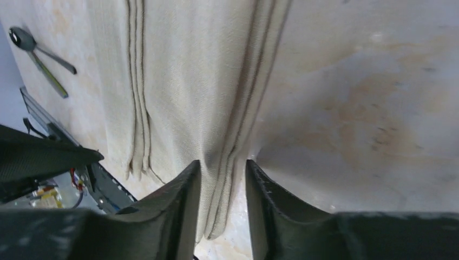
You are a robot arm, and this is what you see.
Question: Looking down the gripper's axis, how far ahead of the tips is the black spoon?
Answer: 27.8 centimetres

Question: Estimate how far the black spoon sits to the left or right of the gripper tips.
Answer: left: 33.3 centimetres

